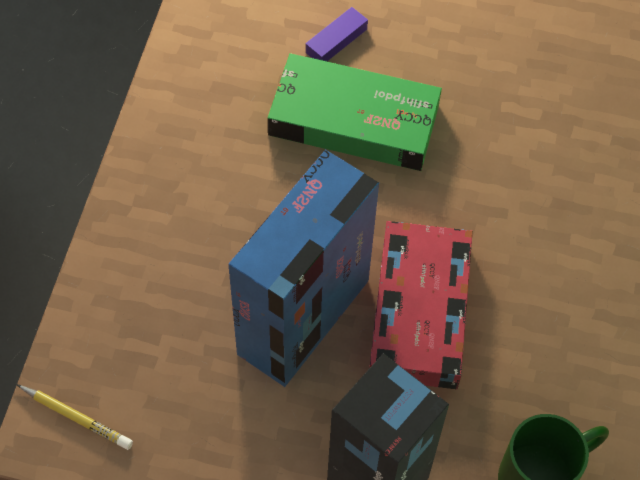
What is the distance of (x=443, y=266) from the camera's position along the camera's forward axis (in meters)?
1.407

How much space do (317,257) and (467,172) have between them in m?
0.348

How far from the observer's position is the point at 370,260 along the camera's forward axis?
139.5 cm

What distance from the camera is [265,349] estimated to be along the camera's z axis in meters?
1.327

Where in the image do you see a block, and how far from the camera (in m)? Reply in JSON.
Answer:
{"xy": [336, 35], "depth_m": 1.572}

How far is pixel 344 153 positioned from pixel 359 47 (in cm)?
15.0

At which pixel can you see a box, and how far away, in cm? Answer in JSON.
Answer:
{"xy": [385, 427], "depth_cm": 114.5}

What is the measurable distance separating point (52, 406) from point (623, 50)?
78.5 cm

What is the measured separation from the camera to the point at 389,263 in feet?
4.619

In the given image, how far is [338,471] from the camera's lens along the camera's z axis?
1272 mm

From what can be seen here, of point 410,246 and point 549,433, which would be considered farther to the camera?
point 410,246

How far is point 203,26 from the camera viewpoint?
1.599m

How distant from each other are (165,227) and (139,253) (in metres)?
0.042

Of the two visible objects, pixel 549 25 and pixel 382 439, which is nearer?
pixel 382 439

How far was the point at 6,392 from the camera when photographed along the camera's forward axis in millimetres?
2336

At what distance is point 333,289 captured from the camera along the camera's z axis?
1.329 meters

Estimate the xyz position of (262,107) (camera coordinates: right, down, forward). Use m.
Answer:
(-0.067, -0.154, 1.544)

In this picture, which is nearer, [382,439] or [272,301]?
[382,439]

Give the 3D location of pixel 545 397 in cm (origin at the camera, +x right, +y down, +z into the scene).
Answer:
(23.4, 16.3, 137.9)
